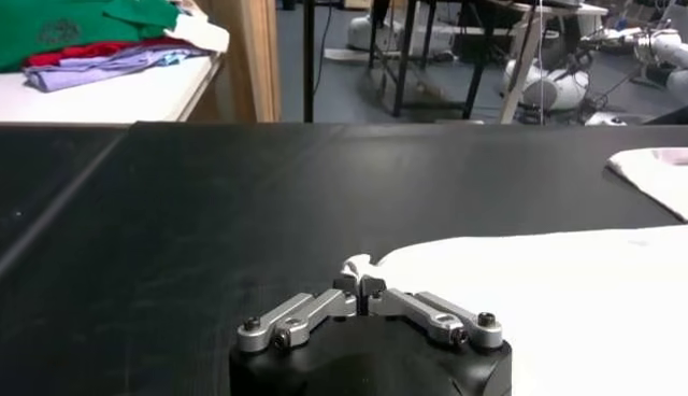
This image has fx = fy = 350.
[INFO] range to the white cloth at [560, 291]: 26 centimetres
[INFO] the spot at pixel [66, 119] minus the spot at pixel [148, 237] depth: 15 centimetres
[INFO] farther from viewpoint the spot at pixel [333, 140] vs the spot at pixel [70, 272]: The spot at pixel [333, 140]
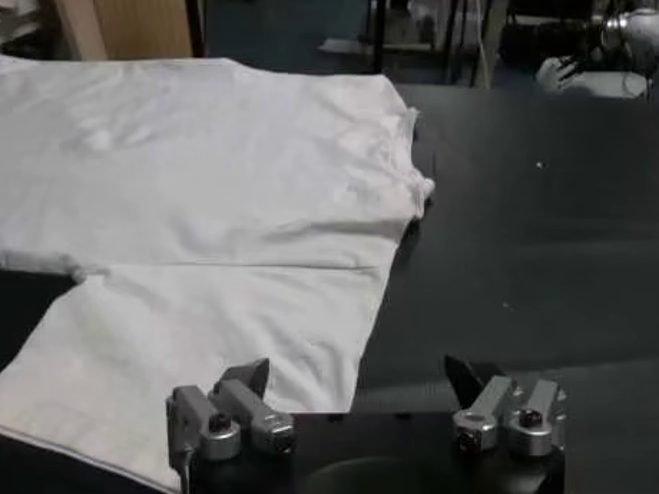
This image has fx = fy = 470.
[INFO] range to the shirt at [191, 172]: 44 centimetres
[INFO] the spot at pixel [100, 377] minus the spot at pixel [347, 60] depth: -311 centimetres
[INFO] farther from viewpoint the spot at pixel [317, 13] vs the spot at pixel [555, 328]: The spot at pixel [317, 13]
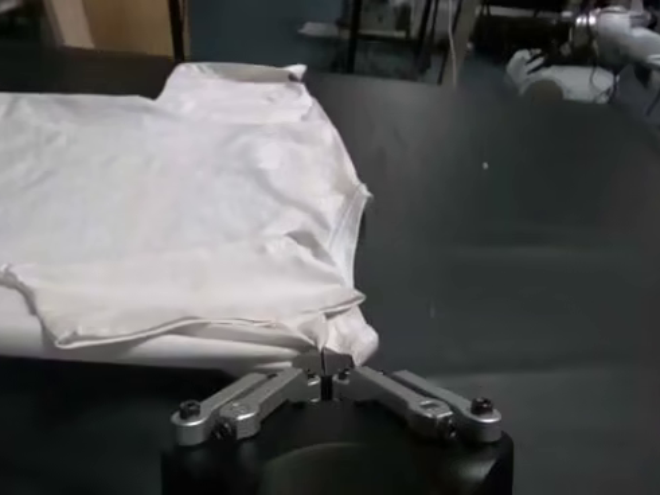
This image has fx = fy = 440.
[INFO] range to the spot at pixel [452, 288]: 33 centimetres
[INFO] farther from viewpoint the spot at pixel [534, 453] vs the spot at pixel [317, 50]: The spot at pixel [317, 50]
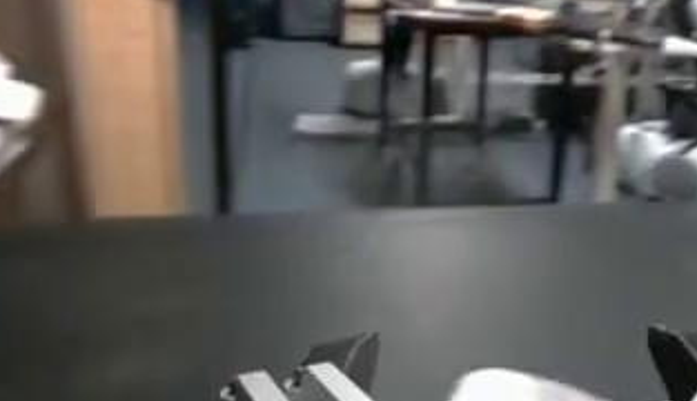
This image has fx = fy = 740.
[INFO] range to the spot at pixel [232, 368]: 44 centimetres
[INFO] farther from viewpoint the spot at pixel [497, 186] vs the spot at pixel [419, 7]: The spot at pixel [497, 186]
